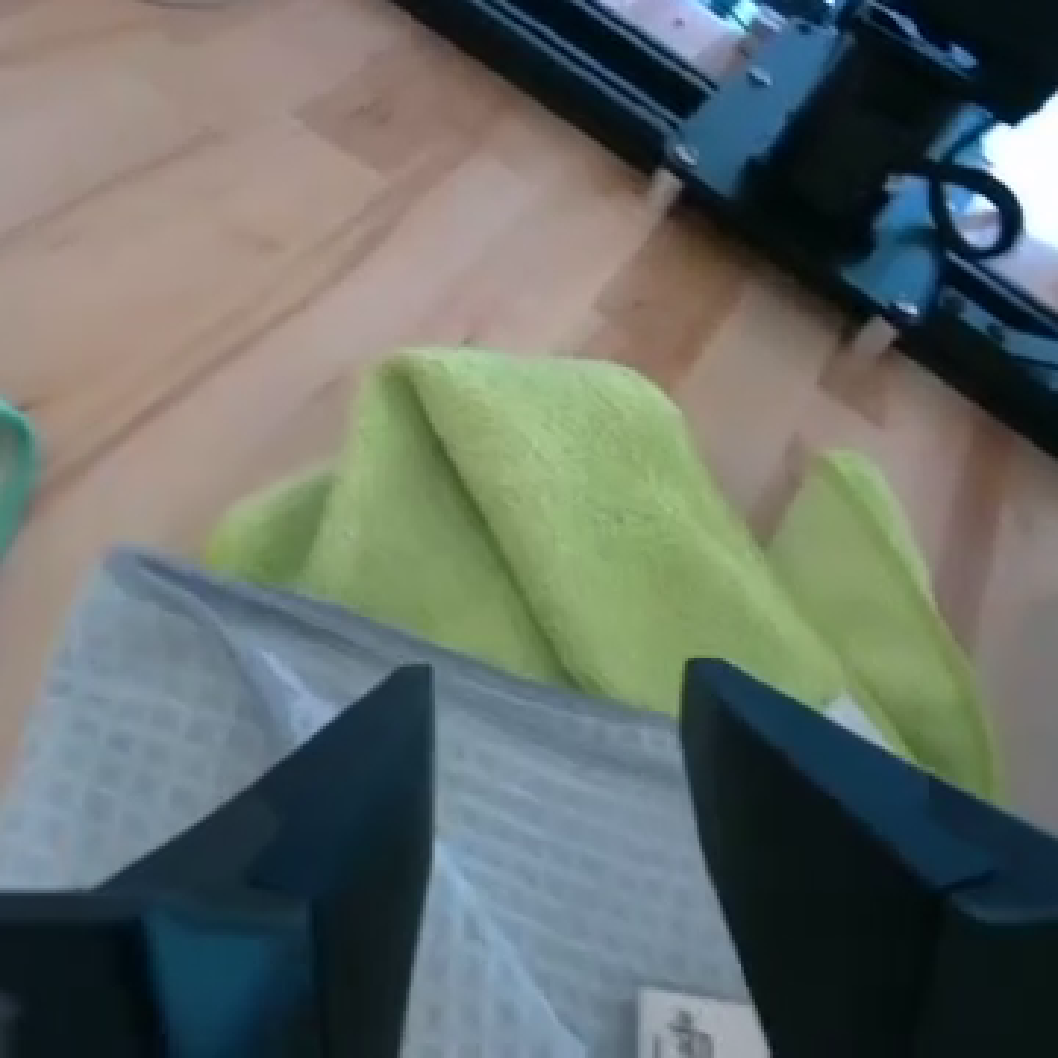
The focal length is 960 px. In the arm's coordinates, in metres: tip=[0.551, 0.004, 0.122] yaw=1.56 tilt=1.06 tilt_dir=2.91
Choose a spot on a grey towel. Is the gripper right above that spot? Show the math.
Grey towel: pixel (171, 753)
Spot straight below the gripper: (311, 956)
Offset right in the image ≈ -0.035 m
Offset up in the image ≈ 0.029 m
Image right, in the arm's axes = (cos(yaw), sin(yaw)) = (cos(1.56), sin(1.56)) = (0.011, 1.000)
Image up, in the arm's axes = (-sin(yaw), cos(yaw)) = (-1.000, 0.011)
Move = offset right · image right + offset up · image up = -0.035 · (0.011, 1.000) + 0.029 · (-1.000, 0.011) = (-0.029, -0.035) m
New position = tip + move = (0.551, 0.004) + (-0.029, -0.035) = (0.522, -0.031) m
Length of the move = √((-0.029)² + (-0.035)²) = 0.045 m
Lined up (within 0.02 m)? 0.045 ≥ 0.02, so no
